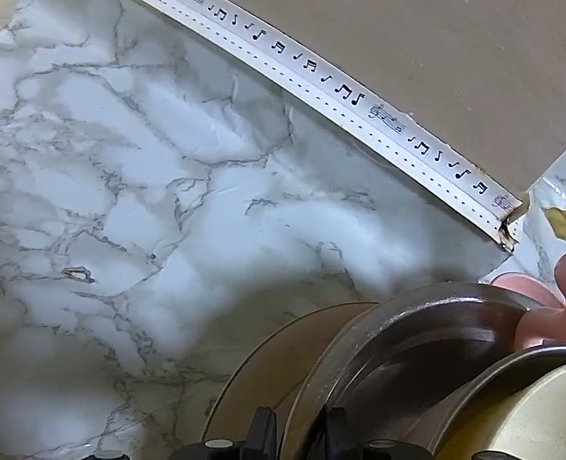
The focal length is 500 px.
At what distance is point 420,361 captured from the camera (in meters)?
0.180

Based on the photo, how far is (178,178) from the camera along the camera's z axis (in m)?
0.292

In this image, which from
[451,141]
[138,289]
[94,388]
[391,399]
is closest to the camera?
[391,399]

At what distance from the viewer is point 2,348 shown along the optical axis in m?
0.193

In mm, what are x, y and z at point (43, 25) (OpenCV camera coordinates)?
(-185, -164, 339)

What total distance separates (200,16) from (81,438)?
0.257 metres

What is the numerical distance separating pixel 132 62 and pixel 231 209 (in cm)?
14.3

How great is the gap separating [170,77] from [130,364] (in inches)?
8.11

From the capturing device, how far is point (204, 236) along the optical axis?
27.2 centimetres

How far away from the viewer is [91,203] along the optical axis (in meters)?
0.258

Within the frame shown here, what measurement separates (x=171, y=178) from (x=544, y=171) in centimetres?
21.6

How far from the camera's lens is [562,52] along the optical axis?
0.722 ft

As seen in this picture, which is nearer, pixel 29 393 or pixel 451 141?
pixel 29 393

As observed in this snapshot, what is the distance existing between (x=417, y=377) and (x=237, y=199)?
0.161m

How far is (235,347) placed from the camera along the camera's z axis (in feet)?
0.781

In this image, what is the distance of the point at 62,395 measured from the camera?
0.629 feet

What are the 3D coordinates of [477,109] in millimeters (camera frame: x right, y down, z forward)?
(108, -70, 264)

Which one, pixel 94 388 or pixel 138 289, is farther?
pixel 138 289

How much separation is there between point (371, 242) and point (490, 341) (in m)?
0.137

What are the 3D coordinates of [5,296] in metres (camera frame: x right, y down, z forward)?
(-0.129, 0.027, 0.208)

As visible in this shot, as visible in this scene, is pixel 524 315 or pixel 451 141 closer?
pixel 524 315

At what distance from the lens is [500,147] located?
269 mm

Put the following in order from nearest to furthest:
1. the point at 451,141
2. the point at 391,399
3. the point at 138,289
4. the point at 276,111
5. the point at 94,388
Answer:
the point at 391,399 → the point at 94,388 → the point at 138,289 → the point at 451,141 → the point at 276,111
